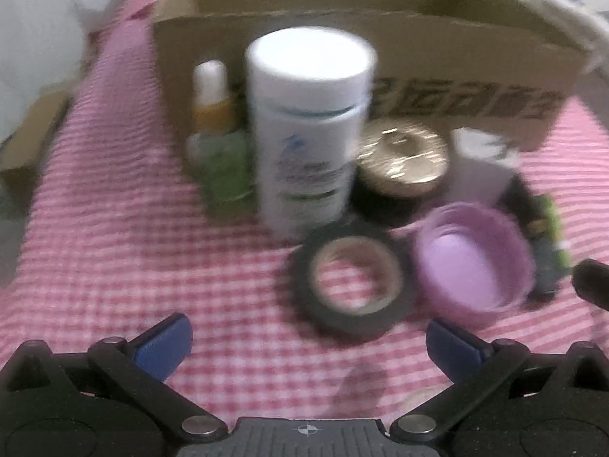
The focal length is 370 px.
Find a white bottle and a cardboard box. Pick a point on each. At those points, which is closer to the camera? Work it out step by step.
White bottle: pixel (309, 75), depth ~ 12.7 cm
Cardboard box: pixel (19, 161), depth ~ 59.8 cm
Depths: 12.7 < 59.8
Closer: white bottle
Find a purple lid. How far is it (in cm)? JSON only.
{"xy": [474, 262], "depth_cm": 19.9}
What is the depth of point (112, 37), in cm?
34.2
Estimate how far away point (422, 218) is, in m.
0.225
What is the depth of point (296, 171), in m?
0.160
